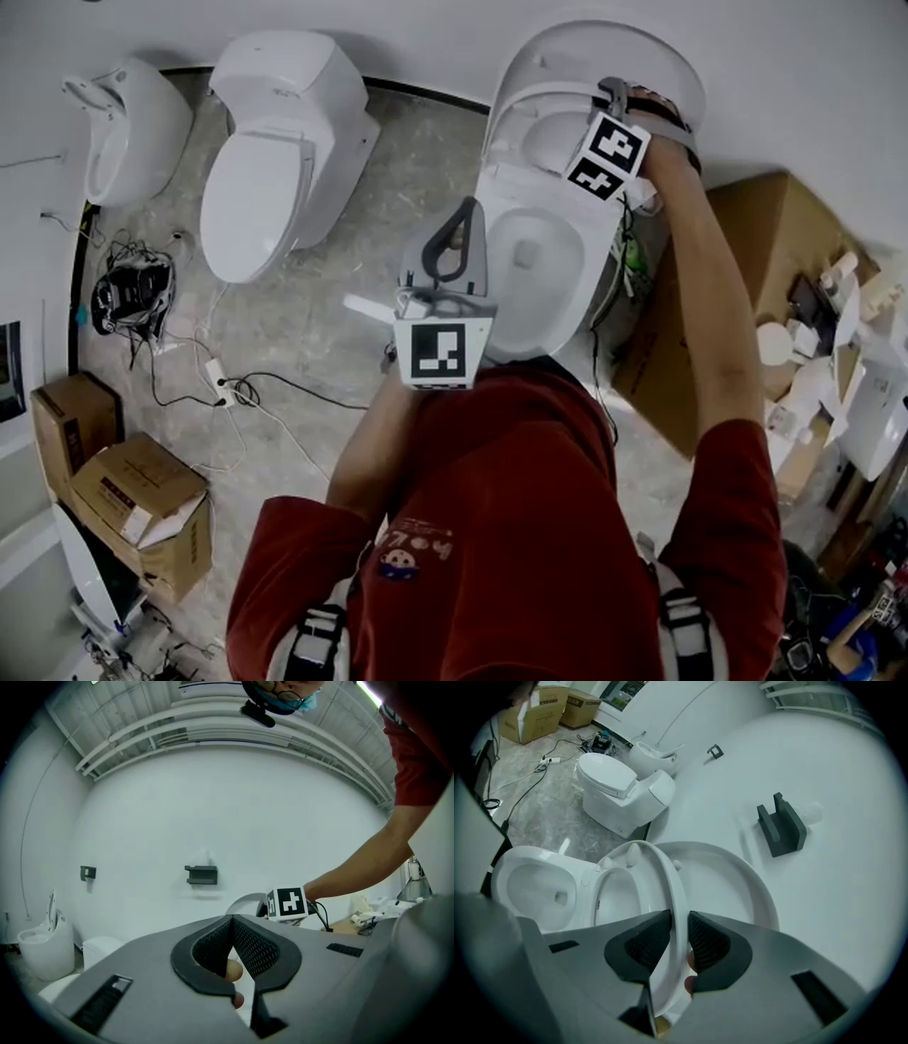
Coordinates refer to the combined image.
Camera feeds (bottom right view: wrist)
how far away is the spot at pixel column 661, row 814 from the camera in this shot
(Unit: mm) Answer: 1079
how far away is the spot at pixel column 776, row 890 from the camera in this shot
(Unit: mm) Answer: 230
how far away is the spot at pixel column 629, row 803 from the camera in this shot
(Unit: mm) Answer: 603
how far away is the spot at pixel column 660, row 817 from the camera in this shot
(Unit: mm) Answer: 1070
